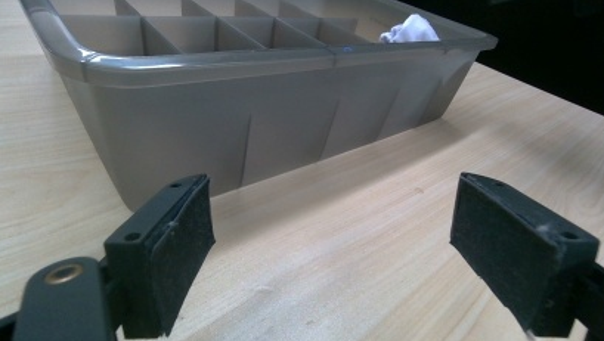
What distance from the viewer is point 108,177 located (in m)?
0.167

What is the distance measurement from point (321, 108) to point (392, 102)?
69mm

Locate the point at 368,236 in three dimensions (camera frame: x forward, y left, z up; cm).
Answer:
(17.2, -3.5, -3.6)

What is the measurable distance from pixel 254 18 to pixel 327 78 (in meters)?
0.158

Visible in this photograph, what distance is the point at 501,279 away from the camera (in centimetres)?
7.8

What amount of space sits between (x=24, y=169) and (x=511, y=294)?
0.690 feet

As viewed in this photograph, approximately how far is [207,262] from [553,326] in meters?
0.120

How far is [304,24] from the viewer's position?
32.3cm

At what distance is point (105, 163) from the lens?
151mm

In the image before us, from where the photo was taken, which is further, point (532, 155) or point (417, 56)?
point (532, 155)

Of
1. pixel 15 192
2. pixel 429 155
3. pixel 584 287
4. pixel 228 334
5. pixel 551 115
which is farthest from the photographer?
pixel 551 115

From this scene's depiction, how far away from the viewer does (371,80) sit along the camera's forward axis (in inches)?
7.31

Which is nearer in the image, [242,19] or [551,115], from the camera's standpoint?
[242,19]

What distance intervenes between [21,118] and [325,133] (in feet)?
0.596

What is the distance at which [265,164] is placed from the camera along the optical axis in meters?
0.178

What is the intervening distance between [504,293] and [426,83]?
185 mm

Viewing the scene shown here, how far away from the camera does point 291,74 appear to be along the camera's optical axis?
14.5 centimetres

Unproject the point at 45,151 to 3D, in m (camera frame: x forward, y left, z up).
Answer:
(0.173, 0.140, 0.010)

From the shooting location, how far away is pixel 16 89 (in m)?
0.211

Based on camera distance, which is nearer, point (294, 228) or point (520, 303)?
point (520, 303)

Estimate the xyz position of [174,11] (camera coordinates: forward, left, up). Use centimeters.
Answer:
(30.1, 12.0, 15.0)

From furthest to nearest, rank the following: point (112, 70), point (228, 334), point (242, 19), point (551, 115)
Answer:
point (551, 115), point (242, 19), point (228, 334), point (112, 70)

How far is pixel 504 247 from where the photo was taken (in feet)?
0.249
